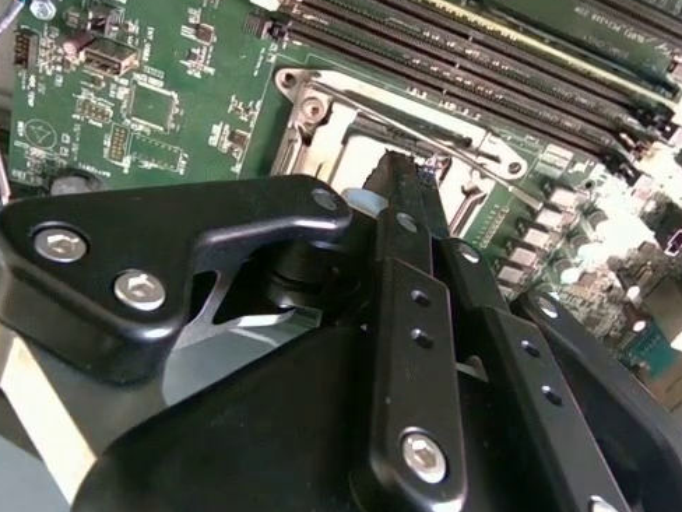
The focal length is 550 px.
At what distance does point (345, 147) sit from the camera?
0.20m

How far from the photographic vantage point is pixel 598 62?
169mm

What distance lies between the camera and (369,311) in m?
0.09

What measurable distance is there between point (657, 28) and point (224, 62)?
149 millimetres

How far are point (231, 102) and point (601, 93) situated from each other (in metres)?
0.14

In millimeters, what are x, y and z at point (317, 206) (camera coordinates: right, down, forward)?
(-4, -10, 109)

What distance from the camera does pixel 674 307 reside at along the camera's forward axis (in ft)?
0.77

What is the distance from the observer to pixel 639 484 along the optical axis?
9.3 cm

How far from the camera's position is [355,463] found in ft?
0.21

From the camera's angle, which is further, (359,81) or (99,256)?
(359,81)

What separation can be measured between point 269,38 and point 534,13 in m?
0.09

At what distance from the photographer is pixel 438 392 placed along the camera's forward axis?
7.4 cm

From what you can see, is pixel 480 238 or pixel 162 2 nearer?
pixel 162 2

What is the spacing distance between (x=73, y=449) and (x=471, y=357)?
0.206 ft

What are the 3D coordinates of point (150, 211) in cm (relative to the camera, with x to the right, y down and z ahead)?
(-3.0, -0.7, 8.6)

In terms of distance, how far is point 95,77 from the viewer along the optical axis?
0.20 m

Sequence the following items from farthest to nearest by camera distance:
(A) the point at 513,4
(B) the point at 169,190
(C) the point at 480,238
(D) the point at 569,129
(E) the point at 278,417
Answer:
(C) the point at 480,238
(D) the point at 569,129
(A) the point at 513,4
(B) the point at 169,190
(E) the point at 278,417

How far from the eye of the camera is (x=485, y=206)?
0.743 feet

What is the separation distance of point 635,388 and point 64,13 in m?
0.21

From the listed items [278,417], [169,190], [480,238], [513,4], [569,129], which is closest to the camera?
[278,417]

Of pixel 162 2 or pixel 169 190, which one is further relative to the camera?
pixel 162 2

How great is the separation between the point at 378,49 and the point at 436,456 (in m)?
0.16

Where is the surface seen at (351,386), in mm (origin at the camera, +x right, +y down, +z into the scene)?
(2, 18, 79)
